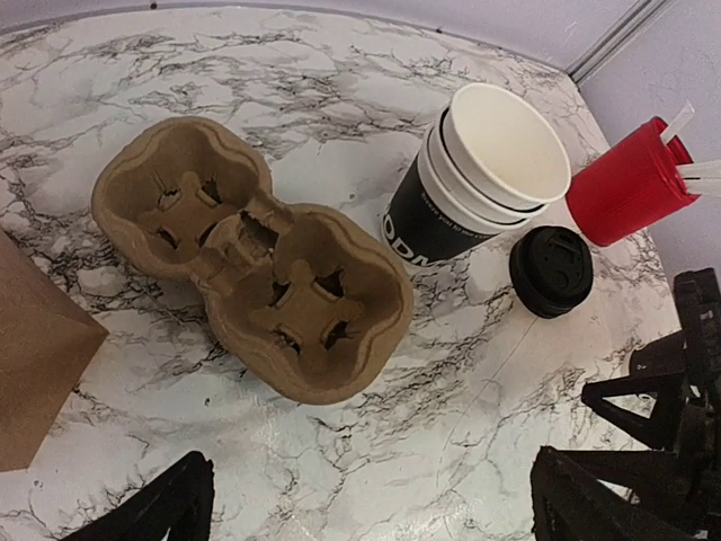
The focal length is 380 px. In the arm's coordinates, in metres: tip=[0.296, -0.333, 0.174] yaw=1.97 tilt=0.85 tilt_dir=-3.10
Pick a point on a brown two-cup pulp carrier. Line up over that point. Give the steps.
Brown two-cup pulp carrier: at (254, 254)
Where the gripper would land: (282, 436)
Gap right in the image: about -0.029 m
Gap up in the image: about 0.104 m
Image right, in the arm's axes = (cos(yaw), sin(yaw)) = (cos(1.97), sin(1.97)) = (-0.389, 0.921)
Image up, in the arm's axes = (-sin(yaw), cos(yaw)) = (-0.921, -0.389)
Move = gap right * image right + gap up * image up = -0.029 * (-0.389, 0.921) + 0.104 * (-0.921, -0.389) = (-0.085, -0.067) m
Target = tip + move = (0.296, -0.333) + (-0.085, -0.067) = (0.211, -0.400) m
Distance to move = sqrt((-0.085)^2 + (-0.067)^2) = 0.108 m
Lined up before the move (within 0.02 m)? 0.108 >= 0.02, so no
